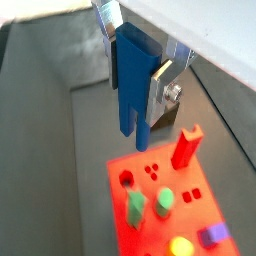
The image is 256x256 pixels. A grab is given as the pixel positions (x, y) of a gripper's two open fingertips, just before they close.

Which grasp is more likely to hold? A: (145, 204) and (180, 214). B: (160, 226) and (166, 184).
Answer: B

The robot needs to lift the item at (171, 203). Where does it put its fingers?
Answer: [[152, 194], [174, 214]]

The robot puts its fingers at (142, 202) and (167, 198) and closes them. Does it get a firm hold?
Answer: No

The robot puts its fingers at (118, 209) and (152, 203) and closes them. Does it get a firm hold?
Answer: Yes

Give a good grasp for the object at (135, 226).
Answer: [[120, 203], [149, 211]]

